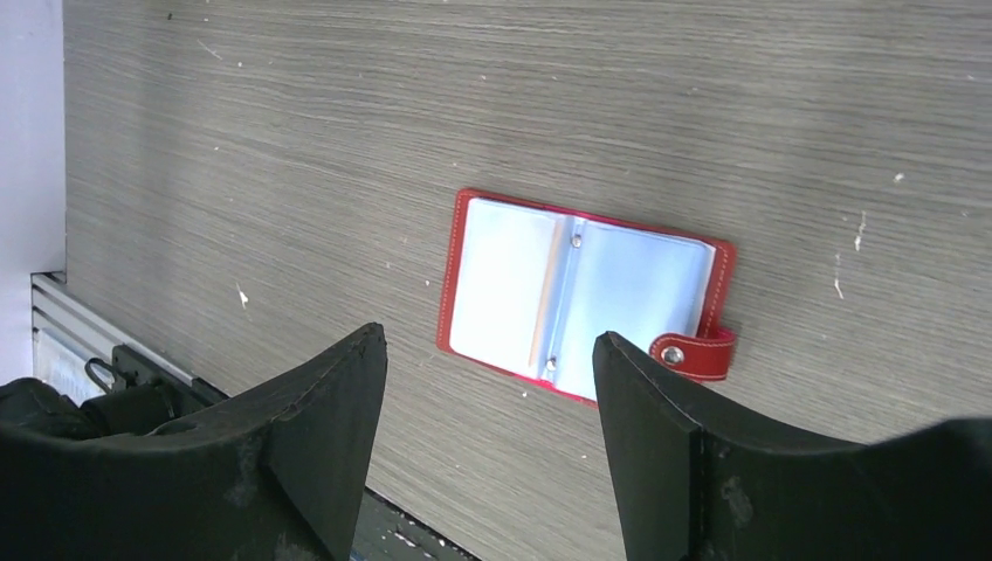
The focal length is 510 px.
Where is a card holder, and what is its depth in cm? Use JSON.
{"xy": [563, 275], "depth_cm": 27.6}
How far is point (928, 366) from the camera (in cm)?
21.1
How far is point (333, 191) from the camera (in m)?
0.363
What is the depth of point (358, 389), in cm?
12.0
